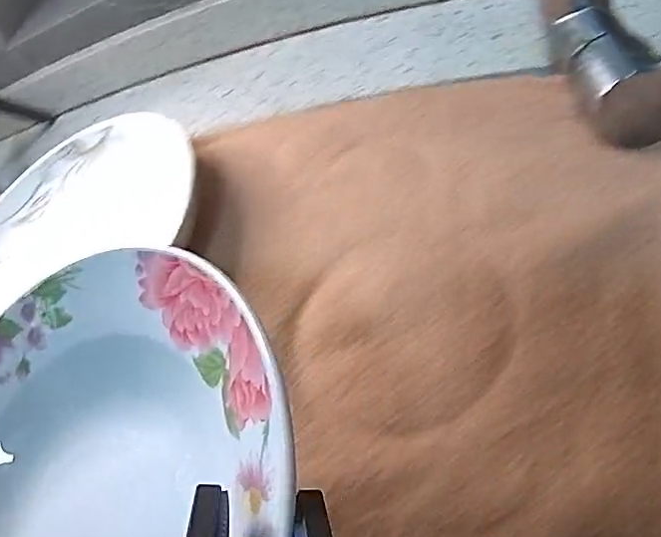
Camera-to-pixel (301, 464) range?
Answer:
approx. 8.5 inches
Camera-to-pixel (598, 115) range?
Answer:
approx. 9.0 inches
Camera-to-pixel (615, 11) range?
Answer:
approx. 13.4 inches
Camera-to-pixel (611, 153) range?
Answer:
approx. 9.4 inches
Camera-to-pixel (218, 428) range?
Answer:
approx. 5.9 inches
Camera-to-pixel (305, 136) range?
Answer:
approx. 12.4 inches
